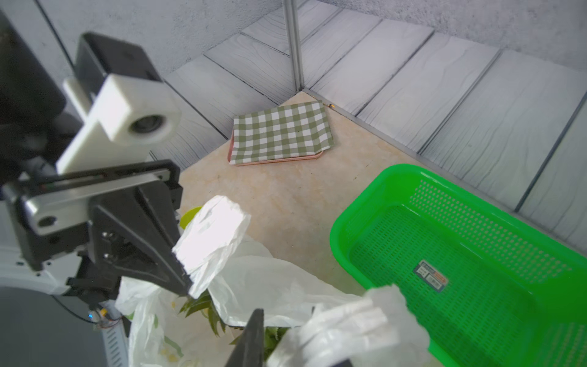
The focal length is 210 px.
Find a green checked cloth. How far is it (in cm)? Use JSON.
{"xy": [284, 131], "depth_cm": 66.6}
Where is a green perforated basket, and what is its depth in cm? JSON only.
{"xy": [506, 315], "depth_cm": 35.0}
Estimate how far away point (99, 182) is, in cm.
13.9
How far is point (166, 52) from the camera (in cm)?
51.6
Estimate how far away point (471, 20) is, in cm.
36.1
